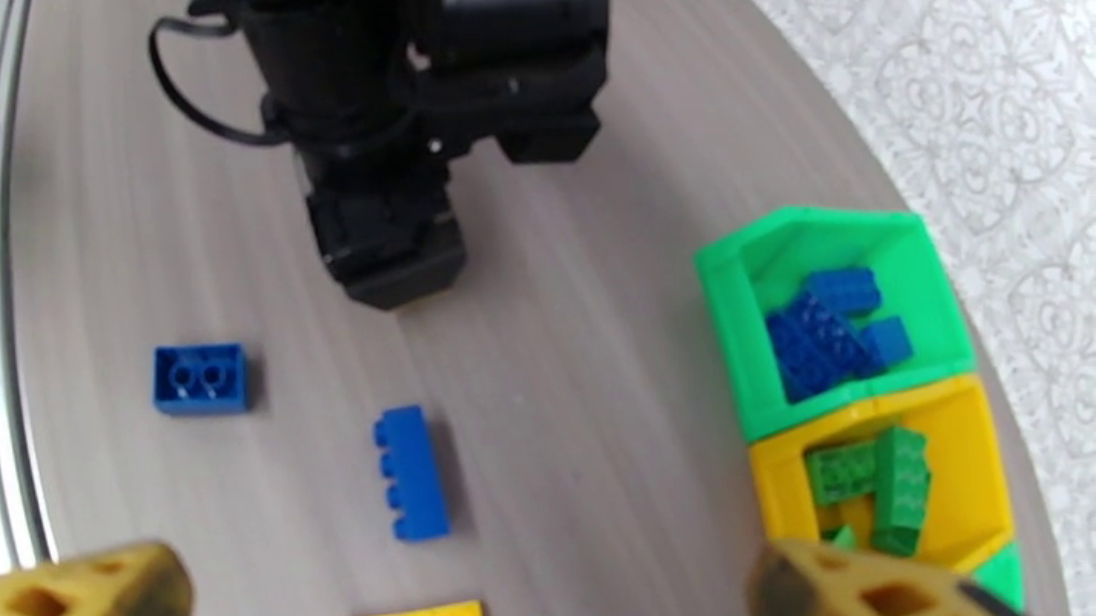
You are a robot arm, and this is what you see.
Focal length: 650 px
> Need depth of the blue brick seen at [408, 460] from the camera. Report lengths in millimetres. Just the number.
287
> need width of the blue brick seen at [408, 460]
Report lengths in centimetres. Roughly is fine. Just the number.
2
